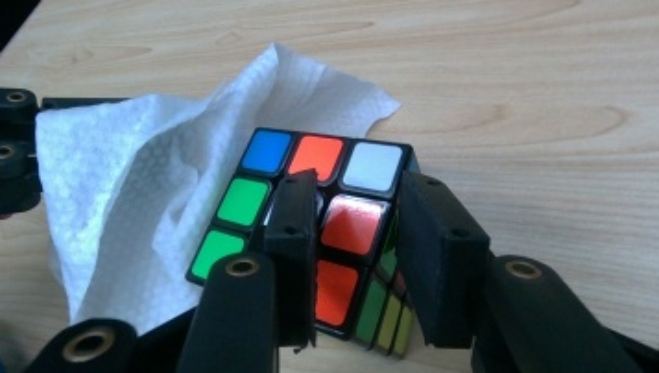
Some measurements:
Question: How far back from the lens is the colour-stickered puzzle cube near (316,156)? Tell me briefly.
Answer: 10.6 centimetres or so.

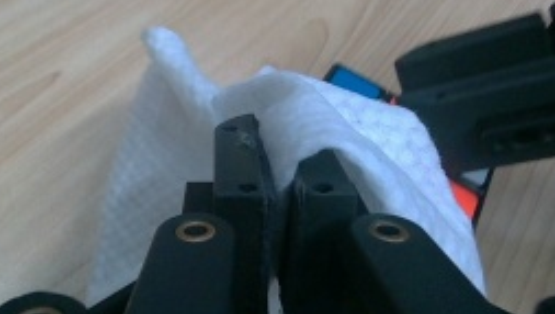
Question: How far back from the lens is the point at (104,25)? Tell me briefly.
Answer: 21.1 centimetres or so.

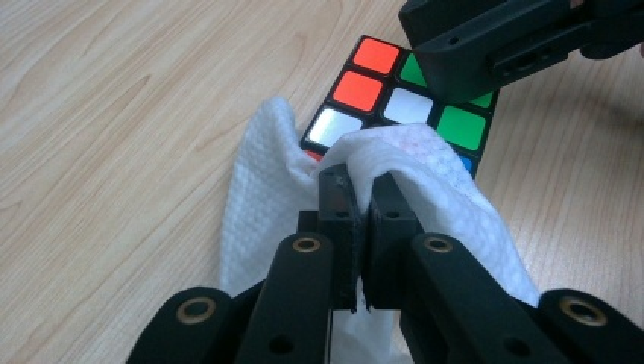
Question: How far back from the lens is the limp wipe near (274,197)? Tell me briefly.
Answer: 11.3 centimetres or so.

